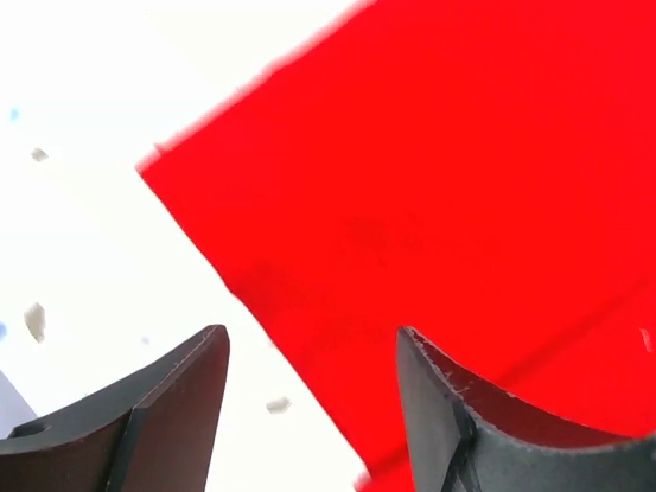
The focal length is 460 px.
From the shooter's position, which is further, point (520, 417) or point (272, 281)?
point (272, 281)

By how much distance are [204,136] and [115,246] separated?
8.4 cm

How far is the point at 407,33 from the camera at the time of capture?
9.83 inches

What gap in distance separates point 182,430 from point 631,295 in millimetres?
260

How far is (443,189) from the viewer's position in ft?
0.848

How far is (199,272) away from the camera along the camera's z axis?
272 millimetres

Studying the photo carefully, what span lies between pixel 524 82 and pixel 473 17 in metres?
0.044

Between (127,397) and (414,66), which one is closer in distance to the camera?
(127,397)

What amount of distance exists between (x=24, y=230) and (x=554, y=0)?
0.325m

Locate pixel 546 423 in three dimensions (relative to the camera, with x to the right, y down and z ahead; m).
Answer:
(0.035, 0.028, 0.072)

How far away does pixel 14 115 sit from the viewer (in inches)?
10.55

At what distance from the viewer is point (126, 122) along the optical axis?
0.265 m

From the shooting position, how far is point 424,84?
0.828 ft

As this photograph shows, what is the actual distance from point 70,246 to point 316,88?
0.562 feet

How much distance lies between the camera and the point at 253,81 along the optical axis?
25.8cm

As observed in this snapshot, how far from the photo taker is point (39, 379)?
28.7 centimetres

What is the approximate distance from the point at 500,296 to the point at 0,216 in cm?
29.8

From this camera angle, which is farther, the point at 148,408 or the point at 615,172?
the point at 615,172

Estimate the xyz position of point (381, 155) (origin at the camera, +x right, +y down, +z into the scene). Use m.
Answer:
(0.030, -0.050, 0.258)

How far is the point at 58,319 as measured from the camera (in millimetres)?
281

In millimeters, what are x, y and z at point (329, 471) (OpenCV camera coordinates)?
(1, 140, 283)
